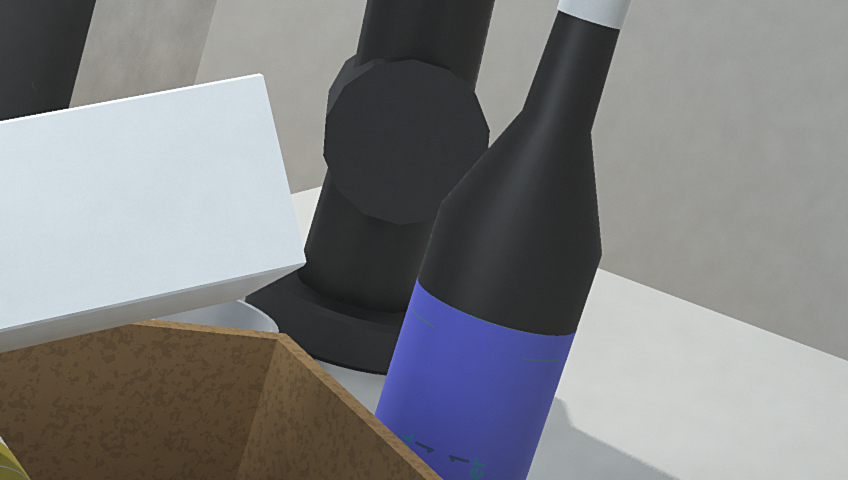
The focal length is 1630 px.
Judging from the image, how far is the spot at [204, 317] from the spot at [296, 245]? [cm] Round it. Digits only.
34
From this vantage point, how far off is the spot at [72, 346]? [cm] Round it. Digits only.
64
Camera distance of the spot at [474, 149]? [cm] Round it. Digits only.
104
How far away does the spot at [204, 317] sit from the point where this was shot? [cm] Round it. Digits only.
78
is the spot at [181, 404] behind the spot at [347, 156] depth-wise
Nope
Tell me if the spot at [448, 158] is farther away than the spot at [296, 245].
Yep
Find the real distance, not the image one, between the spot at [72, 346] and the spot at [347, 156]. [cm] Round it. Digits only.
42
